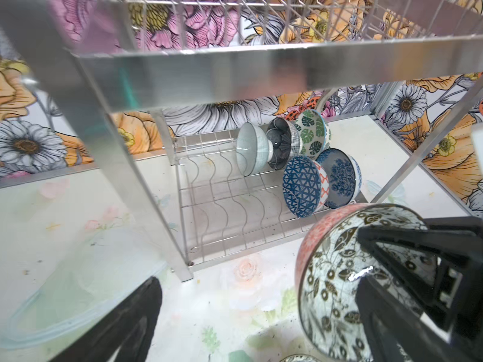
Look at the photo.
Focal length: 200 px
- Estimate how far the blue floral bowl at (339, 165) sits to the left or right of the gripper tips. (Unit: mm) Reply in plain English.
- Measured left/right from the fingertips, the blue floral bowl at (339, 165) sits 181 mm to the right.
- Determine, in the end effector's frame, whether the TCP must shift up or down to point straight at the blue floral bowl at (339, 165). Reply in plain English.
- To aim directly at the blue floral bowl at (339, 165), the end effector must shift, in its own frame, down.
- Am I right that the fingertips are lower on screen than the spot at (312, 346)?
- No.
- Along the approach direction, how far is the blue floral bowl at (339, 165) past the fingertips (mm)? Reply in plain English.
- Along the gripper's pointing direction, the blue floral bowl at (339, 165) lies ahead of the fingertips by 352 mm.
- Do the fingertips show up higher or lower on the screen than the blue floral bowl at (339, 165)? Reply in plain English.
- The fingertips are lower in the 2D image.
